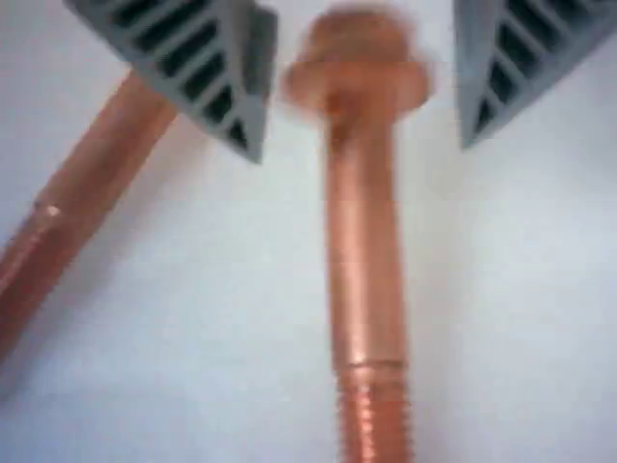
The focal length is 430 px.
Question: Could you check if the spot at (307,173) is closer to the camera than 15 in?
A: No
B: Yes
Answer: B

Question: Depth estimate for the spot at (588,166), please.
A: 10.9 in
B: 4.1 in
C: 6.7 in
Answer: C

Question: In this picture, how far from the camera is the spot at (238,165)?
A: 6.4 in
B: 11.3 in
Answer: A

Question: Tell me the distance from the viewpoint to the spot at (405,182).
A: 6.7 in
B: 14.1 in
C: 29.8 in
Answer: A

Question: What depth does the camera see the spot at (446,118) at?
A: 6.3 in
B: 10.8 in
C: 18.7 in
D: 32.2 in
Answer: A

